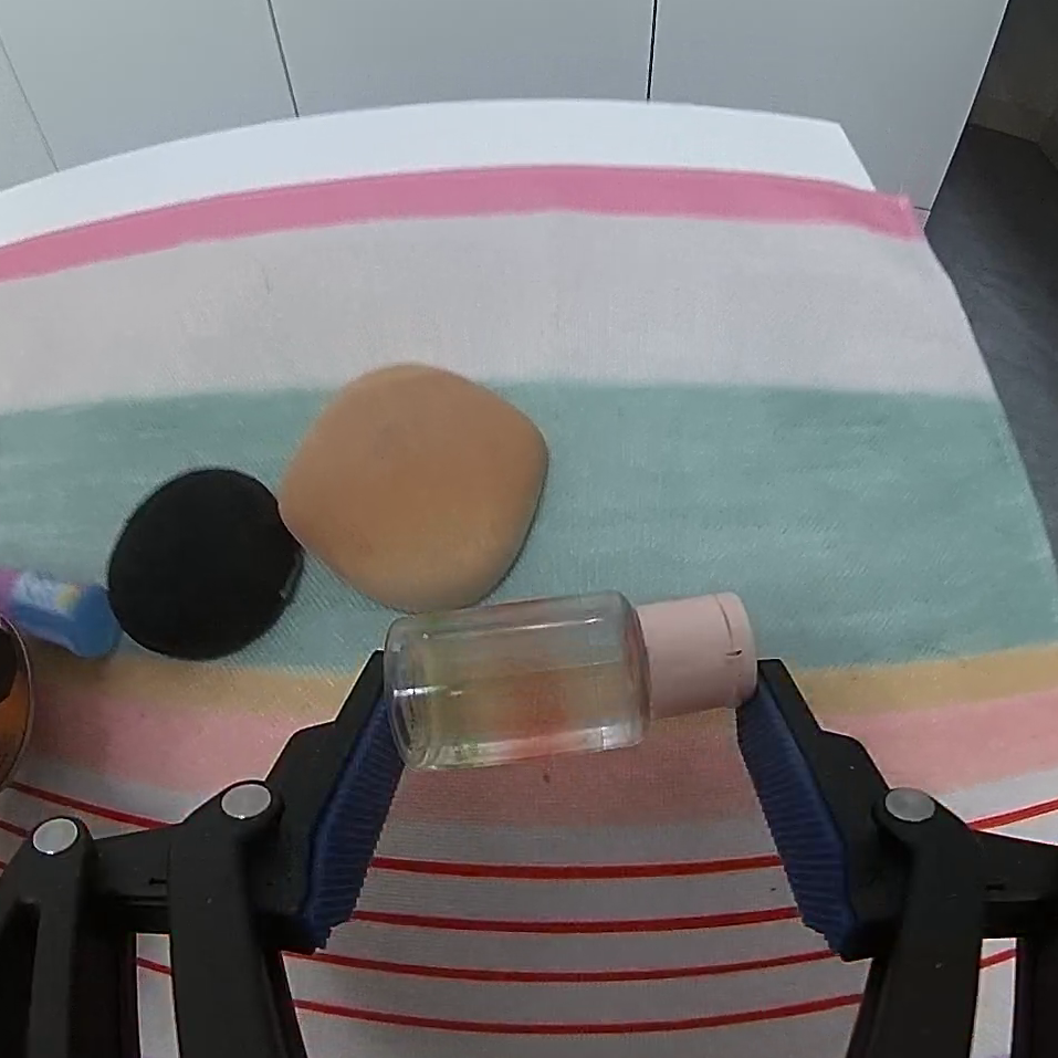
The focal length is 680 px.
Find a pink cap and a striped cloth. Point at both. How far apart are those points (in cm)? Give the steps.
Pink cap: at (699, 638), depth ≈ 10.3 cm
Striped cloth: at (576, 1013), depth ≈ 11.2 cm
Offset across the image ≈ 8.7 cm
Depth offset = 11.2 − 10.3 = 0.9 cm
Distance = √(offset across the image² + depth offset²) = √(8.7² + 0.9²) = 8.7 cm
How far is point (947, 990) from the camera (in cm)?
4.3
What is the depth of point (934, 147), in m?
0.75
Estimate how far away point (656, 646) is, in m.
0.10
